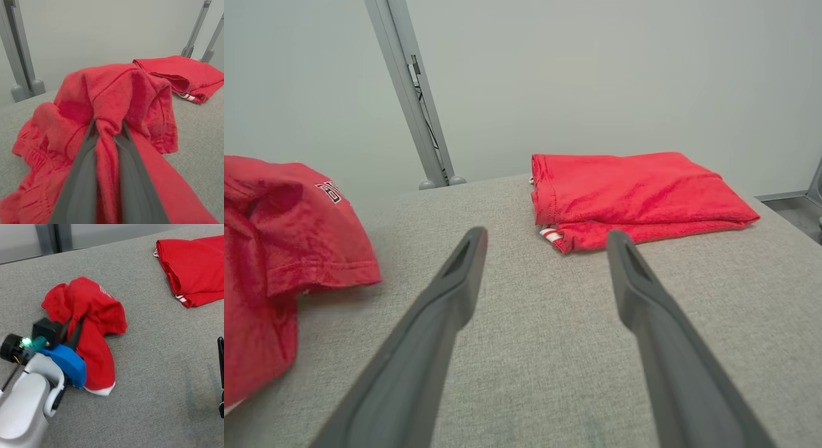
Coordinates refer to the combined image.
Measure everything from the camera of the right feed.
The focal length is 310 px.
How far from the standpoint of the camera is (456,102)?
2.028ft

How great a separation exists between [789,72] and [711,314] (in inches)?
27.18

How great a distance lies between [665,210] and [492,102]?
18.12 inches

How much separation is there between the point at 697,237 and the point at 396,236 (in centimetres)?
30.0

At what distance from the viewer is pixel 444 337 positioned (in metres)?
0.072

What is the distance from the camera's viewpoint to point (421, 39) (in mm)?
553

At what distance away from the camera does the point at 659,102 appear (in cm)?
62.2

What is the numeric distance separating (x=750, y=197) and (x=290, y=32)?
2.500 feet

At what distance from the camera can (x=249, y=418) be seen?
0.191 m

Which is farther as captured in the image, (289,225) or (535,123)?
(535,123)

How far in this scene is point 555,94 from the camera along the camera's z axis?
0.613 metres

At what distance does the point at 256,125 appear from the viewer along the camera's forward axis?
62.4 cm

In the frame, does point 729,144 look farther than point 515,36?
Yes

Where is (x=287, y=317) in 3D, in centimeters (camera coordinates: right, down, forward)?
(-17.2, 6.9, 23.2)

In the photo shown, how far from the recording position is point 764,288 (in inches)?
8.44

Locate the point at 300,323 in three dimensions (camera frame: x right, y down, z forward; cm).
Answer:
(-17.0, 7.7, 24.4)

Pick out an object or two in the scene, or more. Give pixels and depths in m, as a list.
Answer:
- folded garment (632, 200): 0.284 m

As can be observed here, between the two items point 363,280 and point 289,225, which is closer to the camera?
point 289,225
